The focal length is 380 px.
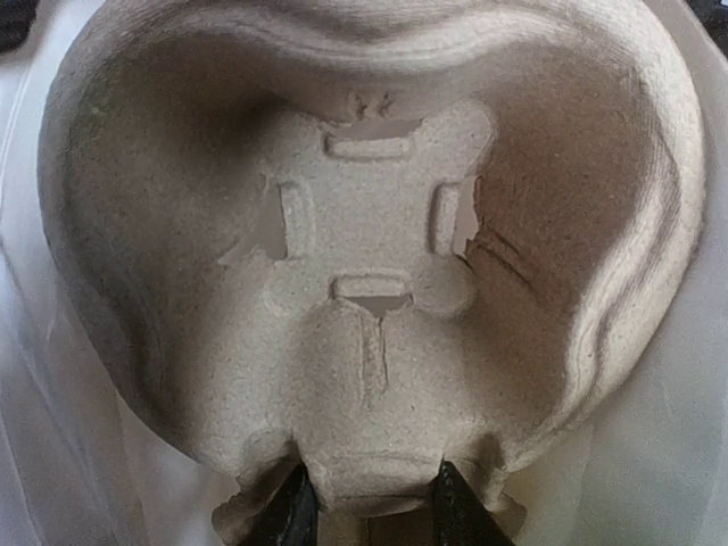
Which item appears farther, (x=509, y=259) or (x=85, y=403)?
(x=85, y=403)

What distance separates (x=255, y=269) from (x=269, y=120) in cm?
3.5

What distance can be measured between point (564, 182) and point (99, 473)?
0.762 feet

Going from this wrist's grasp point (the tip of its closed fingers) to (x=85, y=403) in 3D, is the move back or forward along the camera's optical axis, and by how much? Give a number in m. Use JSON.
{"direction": "forward", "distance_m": 0.042}

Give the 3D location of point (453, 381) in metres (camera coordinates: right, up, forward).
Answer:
(0.020, -0.025, 0.091)

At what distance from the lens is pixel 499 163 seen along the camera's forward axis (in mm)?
77

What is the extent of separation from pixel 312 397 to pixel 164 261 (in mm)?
46

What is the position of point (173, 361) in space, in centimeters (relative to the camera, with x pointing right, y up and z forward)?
(-4.0, -1.6, 6.9)

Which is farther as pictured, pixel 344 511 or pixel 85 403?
pixel 85 403

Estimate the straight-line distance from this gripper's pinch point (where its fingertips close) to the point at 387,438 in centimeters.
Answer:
2.3

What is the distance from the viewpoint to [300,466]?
8.4 cm

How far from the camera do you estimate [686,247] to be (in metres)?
0.050

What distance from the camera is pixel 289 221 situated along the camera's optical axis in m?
0.087

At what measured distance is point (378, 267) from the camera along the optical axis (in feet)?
0.319

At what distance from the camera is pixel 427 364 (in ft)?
0.306

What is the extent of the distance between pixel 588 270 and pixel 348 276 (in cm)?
5.8

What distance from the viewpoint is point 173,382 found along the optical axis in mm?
70

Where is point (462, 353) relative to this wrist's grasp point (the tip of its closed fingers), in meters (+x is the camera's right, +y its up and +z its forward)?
(0.022, 0.035, 0.002)

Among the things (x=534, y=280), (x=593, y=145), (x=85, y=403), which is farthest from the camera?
(x=85, y=403)

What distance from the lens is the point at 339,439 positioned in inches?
3.13

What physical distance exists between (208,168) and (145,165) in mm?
14

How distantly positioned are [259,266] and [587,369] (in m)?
0.075

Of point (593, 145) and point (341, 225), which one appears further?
point (341, 225)

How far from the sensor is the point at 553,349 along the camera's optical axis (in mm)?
71

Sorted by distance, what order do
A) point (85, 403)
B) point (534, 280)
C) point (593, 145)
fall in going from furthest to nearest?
point (85, 403) → point (534, 280) → point (593, 145)

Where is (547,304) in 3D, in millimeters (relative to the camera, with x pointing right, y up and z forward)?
(35, -5, 71)

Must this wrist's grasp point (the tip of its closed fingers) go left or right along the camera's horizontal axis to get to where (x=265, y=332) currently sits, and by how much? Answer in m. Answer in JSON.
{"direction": "left", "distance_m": 0.027}
